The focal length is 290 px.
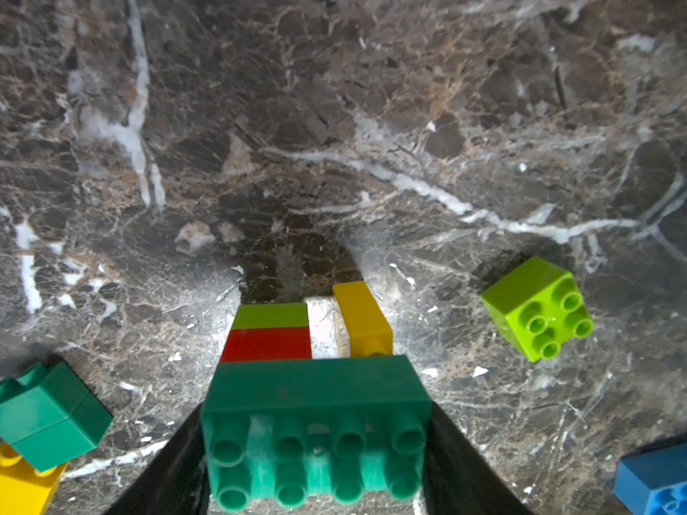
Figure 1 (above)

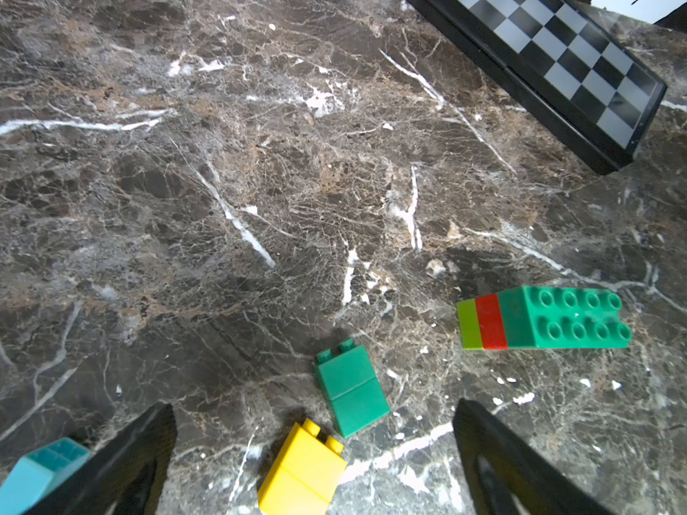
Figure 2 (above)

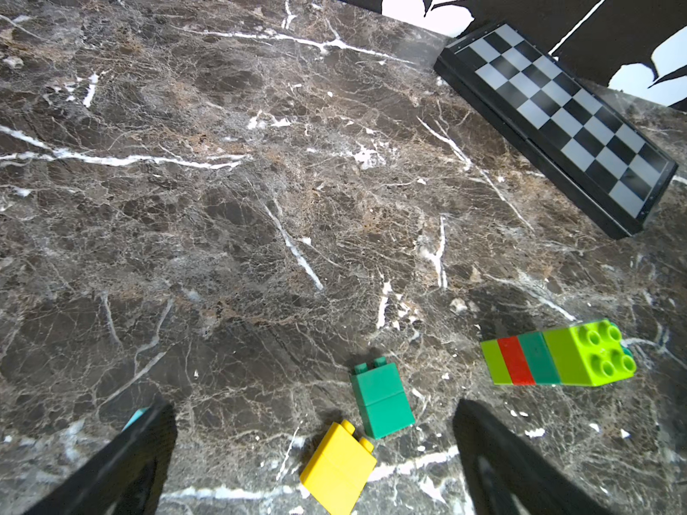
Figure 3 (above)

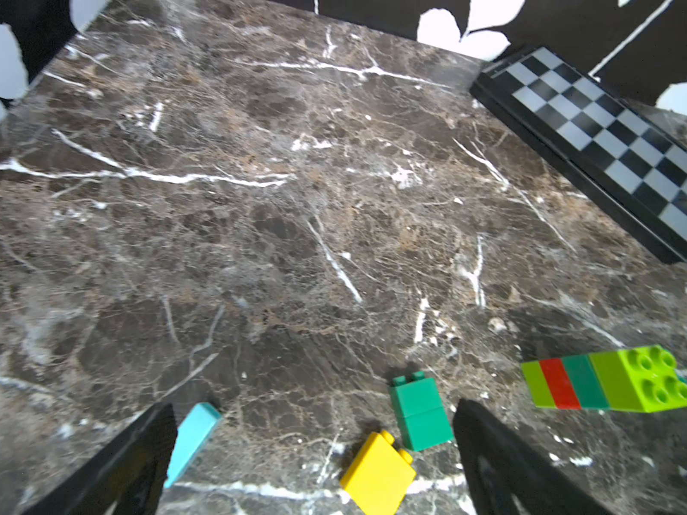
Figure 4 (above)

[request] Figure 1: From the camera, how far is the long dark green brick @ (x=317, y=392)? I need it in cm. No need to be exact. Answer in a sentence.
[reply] Seen from the camera, the long dark green brick @ (x=317, y=392) lies at a depth of 8 cm.
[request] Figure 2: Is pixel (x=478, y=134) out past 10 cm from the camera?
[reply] Yes.
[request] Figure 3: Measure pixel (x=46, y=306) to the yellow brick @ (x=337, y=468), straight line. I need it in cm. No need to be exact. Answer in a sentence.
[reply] The vector from pixel (x=46, y=306) to the yellow brick @ (x=337, y=468) has a length of 22 cm.
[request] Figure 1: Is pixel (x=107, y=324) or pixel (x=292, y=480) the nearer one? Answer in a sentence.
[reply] Of pixel (x=107, y=324) and pixel (x=292, y=480), the shallower in depth is pixel (x=292, y=480).
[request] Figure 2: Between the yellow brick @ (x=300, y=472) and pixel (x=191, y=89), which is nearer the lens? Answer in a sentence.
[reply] Of pixel (x=191, y=89) and the yellow brick @ (x=300, y=472), the lower depth value goes to the yellow brick @ (x=300, y=472).
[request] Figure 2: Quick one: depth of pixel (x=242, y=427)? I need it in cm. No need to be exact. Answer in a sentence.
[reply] From where the picture was taken, pixel (x=242, y=427) is about 16 cm away.
